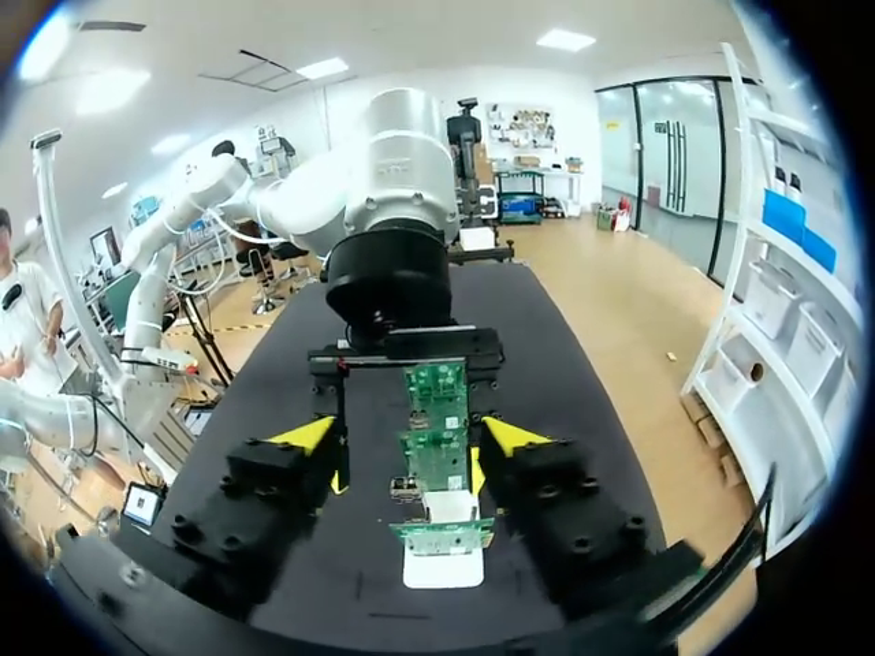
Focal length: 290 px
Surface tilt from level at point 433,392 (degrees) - 87 deg
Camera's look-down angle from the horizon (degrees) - 35 deg
